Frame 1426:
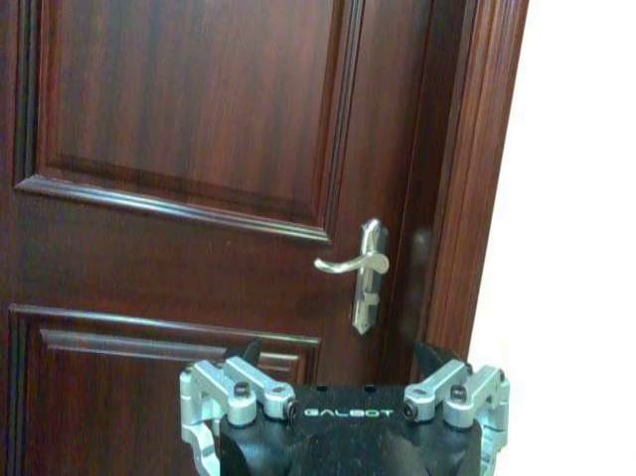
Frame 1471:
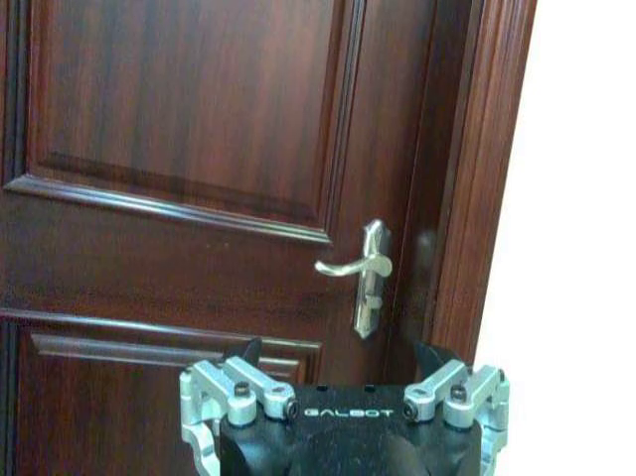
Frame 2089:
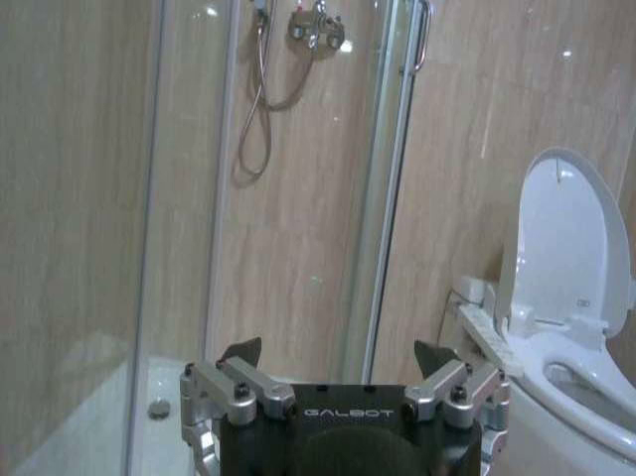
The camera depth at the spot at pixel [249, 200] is 1.252 meters.
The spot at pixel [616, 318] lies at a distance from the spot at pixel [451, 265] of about 0.534 meters.
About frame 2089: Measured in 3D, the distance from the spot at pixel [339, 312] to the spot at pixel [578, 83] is 1.236 meters.
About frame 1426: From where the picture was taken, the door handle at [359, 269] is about 0.575 meters away.
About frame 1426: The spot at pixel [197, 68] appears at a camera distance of 0.499 meters.
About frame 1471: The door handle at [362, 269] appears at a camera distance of 0.529 meters.
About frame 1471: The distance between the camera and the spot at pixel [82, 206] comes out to 0.473 meters.
